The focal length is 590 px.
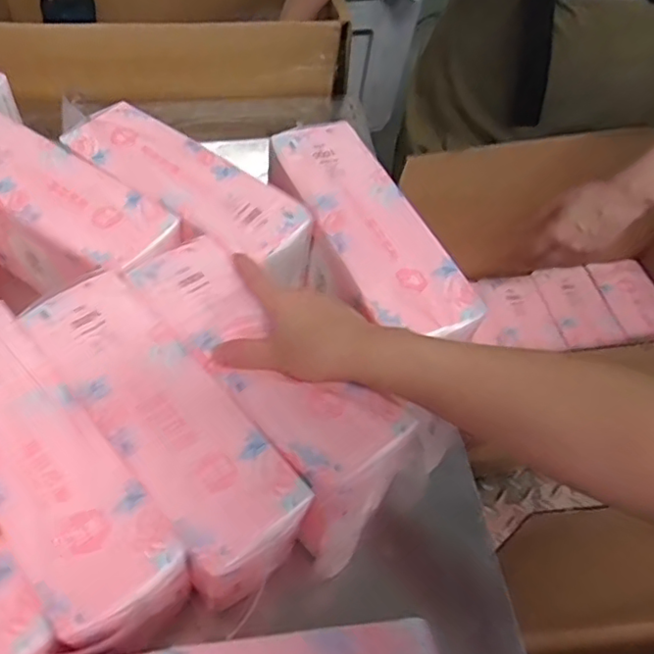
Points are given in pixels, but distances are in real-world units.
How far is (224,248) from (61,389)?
0.180m

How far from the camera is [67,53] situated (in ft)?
2.469

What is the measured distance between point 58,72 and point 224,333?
55.1cm

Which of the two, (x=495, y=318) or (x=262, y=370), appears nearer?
(x=262, y=370)

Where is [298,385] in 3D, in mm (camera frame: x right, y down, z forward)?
(-23, 42, 427)

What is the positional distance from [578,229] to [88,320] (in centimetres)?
57.8

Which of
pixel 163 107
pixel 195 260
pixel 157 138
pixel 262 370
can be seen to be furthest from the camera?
pixel 163 107

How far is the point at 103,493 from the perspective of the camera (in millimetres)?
370

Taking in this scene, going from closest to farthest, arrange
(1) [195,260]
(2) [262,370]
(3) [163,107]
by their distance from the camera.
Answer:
(2) [262,370] → (1) [195,260] → (3) [163,107]

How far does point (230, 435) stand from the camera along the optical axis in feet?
1.338

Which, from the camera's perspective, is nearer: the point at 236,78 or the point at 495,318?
the point at 236,78

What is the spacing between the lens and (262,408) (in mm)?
423

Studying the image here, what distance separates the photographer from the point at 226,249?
0.502 m

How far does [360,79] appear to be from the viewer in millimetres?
1888

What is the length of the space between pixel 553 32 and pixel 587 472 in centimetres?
51.9

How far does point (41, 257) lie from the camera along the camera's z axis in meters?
0.537

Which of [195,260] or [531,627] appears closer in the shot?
[195,260]

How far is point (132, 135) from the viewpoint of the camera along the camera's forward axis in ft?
1.866

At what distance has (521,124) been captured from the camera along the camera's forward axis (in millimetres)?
770

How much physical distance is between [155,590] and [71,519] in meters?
0.071

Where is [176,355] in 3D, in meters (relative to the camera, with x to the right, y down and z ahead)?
(-0.115, 0.021, 0.436)

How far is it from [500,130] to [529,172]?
0.228 ft

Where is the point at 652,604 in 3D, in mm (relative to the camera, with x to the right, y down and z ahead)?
(409, 357, 828)
